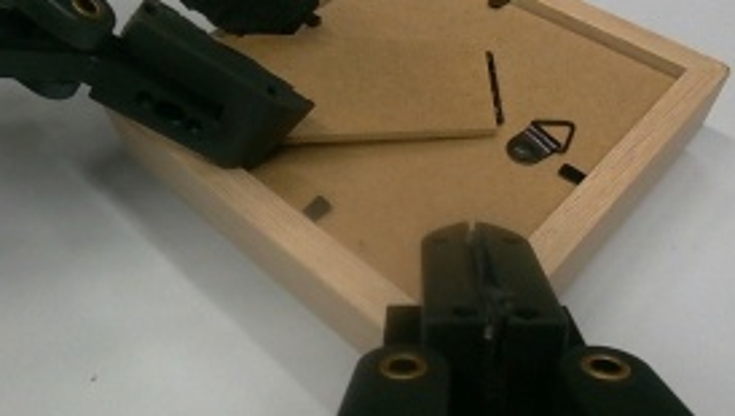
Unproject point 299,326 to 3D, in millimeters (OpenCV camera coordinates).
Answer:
(-17, 30, 146)

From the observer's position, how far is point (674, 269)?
0.485 feet

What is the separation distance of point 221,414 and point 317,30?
111 mm

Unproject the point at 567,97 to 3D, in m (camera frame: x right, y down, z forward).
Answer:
(0.053, -0.029, 0.152)

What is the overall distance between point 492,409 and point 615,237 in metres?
0.100

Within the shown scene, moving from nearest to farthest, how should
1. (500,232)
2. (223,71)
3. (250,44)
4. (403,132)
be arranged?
(500,232) → (223,71) → (403,132) → (250,44)

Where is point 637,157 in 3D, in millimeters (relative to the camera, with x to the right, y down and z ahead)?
(63, -12, 133)

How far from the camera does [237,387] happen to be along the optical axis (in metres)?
0.136

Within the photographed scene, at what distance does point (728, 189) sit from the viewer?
16.4cm

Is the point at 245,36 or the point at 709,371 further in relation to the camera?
the point at 245,36

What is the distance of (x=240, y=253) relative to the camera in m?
0.161

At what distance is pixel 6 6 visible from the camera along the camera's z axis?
0.337ft

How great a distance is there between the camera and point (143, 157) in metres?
0.164

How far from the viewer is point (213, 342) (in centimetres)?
14.5

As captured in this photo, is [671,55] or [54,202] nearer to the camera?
[671,55]

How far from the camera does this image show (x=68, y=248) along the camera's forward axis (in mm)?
167

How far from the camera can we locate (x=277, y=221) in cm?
12.9

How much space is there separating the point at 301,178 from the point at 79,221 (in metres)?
0.075

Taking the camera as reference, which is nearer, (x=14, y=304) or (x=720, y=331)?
(x=720, y=331)

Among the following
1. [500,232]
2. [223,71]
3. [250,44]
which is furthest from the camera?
[250,44]

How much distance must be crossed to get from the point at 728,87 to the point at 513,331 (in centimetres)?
17.0

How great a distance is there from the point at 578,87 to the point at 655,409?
11.3 centimetres

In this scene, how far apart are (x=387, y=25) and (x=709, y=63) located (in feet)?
0.297
